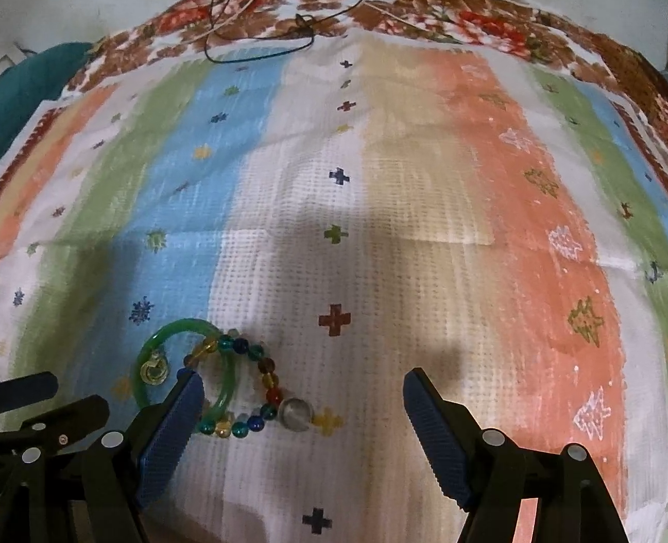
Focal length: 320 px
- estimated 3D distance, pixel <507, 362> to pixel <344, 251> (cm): 13
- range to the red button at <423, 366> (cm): not in view
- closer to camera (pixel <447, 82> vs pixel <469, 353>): pixel <469, 353>
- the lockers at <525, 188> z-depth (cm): no lockers visible
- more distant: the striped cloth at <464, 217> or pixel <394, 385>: striped cloth at <464, 217>
